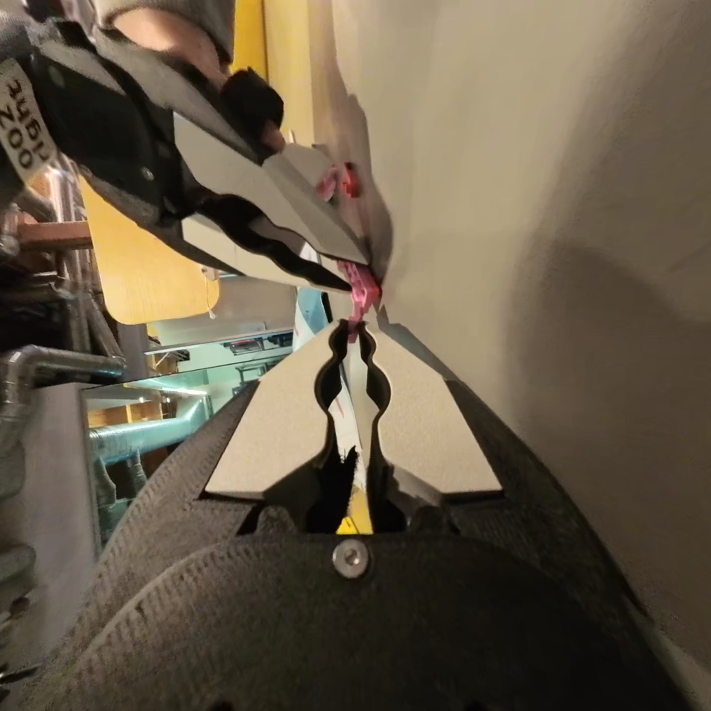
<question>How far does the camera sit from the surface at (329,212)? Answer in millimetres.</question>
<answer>Approximately 145 millimetres</answer>
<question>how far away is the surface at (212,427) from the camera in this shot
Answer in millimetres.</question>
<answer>Approximately 79 millimetres</answer>
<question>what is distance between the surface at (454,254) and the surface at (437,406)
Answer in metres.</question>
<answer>Approximately 0.046 metres</answer>
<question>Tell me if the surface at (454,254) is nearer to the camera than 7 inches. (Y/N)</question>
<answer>Y</answer>
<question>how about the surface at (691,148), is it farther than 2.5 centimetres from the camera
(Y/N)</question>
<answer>Y</answer>
